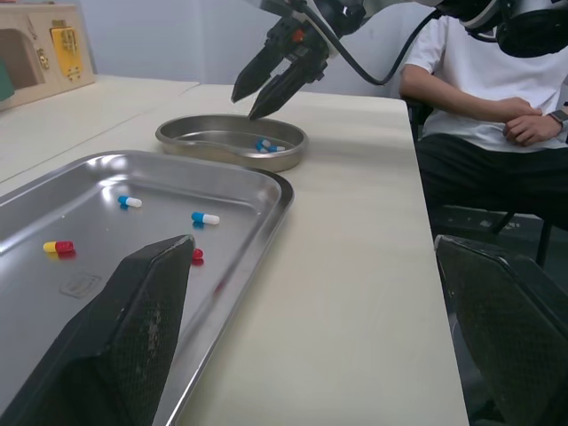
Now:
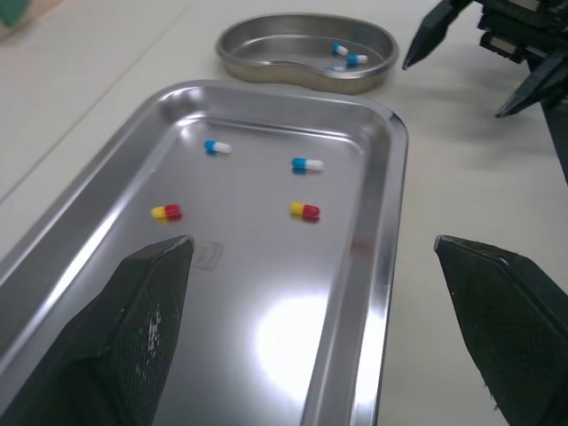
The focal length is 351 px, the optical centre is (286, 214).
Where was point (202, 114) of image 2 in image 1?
[126, 177]
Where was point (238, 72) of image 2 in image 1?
[169, 151]
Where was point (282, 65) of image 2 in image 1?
[204, 145]
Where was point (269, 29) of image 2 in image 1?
[207, 126]
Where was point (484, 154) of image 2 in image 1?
[365, 220]
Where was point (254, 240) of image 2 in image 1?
hidden
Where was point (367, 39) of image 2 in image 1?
[286, 136]
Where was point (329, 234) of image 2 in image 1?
[206, 273]
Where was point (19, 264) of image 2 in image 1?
out of view
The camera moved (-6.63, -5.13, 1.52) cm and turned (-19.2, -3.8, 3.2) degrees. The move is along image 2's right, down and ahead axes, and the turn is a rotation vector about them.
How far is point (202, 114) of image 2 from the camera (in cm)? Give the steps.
Match in image 1: (126, 177)
Lens distortion: small
With the camera's turn undone = (126, 177) rotated by (19.2, 3.8, -3.2) degrees = (135, 61)
Disparity in x = 135 - 202 = -67 px
Pixels from centre = 135 - 286 = -151 px
Depth = (focal length * move right - pixels from centre * move ahead) / disparity = (351 * (-6.63) - (-151) * 1.52) / (-67) = (-2327.13 - (-229.52)) / (-67) = -2097.61 / (-67) = 31.3 cm
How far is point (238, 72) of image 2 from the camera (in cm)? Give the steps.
Match in image 1: (169, 151)
Lens distortion: small
With the camera's turn undone = (169, 151) rotated by (19.2, 3.8, -3.2) degrees = (175, 27)
Disparity in x = 175 - 238 = -63 px
Pixels from centre = 175 - 286 = -111 px
Depth = (focal length * move right - pixels from centre * move ahead) / disparity = (351 * (-6.63) - (-111) * 1.52) / (-63) = (-2327.13 - (-168.72)) / (-63) = -2158.41 / (-63) = 34.3 cm
